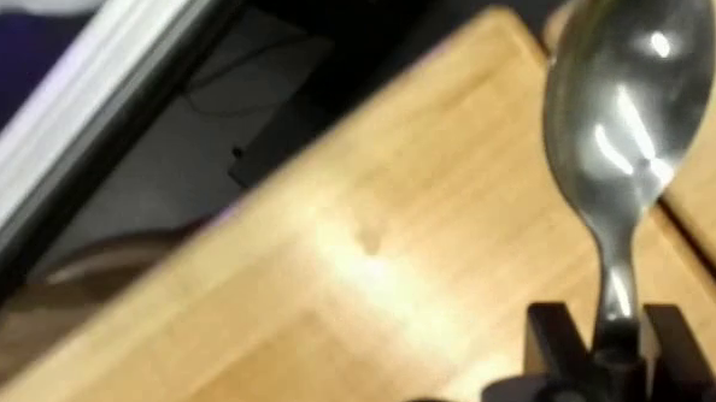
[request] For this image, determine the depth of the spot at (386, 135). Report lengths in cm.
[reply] 30.5 centimeters.
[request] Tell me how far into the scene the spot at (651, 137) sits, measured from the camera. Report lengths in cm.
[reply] 15.5 centimeters.
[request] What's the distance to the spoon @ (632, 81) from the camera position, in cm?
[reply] 15.4 centimeters.
